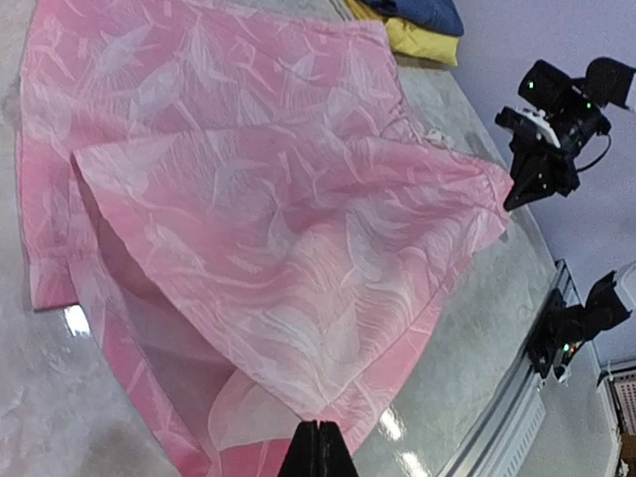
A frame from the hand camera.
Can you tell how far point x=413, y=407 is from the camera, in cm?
33.6
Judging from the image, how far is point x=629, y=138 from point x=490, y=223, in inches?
16.4
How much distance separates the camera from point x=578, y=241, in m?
0.655
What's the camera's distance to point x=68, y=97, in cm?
24.3
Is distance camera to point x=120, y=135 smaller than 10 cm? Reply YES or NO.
NO.
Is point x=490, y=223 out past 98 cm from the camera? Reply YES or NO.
NO.
